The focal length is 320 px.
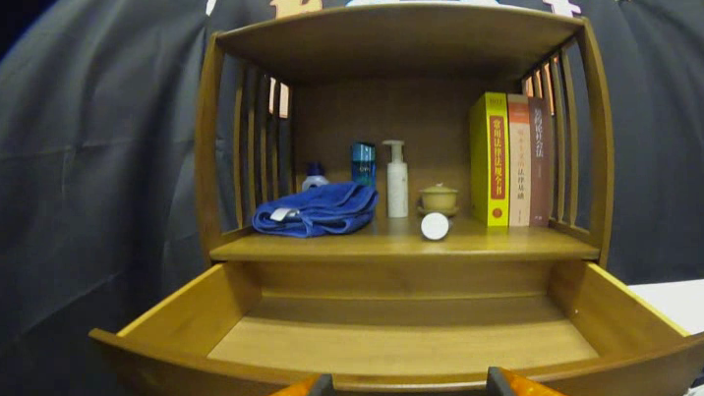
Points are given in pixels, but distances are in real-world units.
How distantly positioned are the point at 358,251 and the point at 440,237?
0.129m

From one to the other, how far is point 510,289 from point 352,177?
418mm

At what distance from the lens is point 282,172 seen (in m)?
0.749

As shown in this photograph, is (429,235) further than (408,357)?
Yes

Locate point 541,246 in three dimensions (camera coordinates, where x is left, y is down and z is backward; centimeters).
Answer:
(-24.3, 6.5, -36.1)

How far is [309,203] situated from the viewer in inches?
20.85

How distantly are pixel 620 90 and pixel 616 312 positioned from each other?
1.062 meters

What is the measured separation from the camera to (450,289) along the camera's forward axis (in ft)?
1.525

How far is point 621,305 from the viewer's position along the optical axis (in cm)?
23.1

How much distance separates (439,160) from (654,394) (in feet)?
2.135

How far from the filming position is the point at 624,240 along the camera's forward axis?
0.810 meters

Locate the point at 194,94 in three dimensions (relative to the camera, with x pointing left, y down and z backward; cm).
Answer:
(68.1, -52.6, -118.9)

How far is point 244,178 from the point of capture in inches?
22.60

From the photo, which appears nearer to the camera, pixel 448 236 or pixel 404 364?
pixel 404 364

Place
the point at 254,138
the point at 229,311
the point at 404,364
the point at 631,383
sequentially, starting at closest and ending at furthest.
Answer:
the point at 631,383
the point at 404,364
the point at 229,311
the point at 254,138

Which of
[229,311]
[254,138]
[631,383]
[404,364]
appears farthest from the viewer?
[254,138]

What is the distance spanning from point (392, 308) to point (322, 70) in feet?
1.862

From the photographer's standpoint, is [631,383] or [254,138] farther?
[254,138]

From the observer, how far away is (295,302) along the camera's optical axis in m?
0.502

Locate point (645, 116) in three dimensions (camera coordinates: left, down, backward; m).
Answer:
(-1.010, -0.418, -0.768)

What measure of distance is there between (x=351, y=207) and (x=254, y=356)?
0.996 ft

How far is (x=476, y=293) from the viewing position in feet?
1.497

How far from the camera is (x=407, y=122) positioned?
71.8cm
